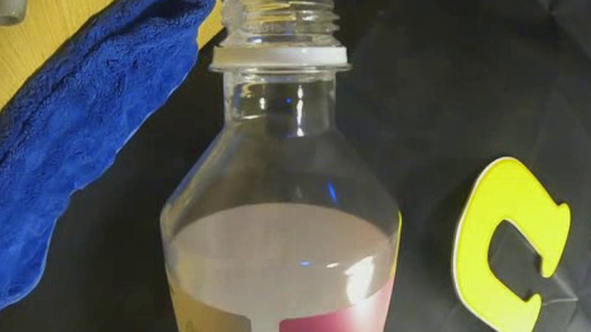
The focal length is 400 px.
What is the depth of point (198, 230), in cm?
8.0
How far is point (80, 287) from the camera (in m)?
0.378
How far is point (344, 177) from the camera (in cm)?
8.5
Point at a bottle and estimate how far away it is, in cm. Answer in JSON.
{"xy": [278, 222], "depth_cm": 7.7}
